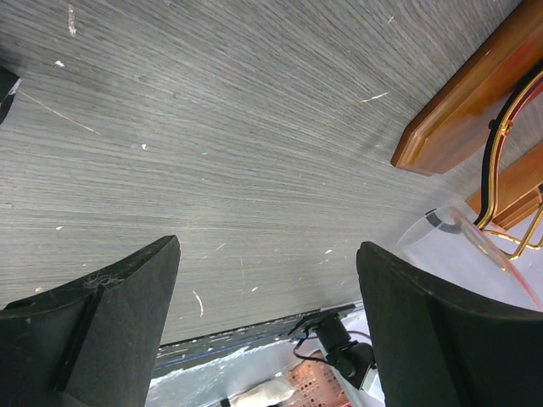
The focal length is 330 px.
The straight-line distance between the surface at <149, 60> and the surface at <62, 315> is 116 millimetres.
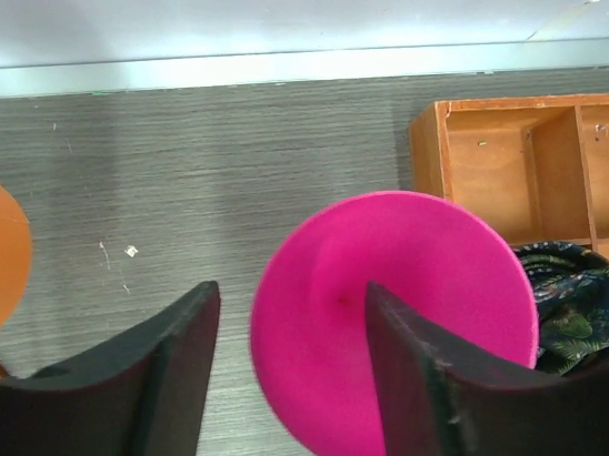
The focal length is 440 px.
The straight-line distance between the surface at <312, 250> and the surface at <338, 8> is 191 millimetres.
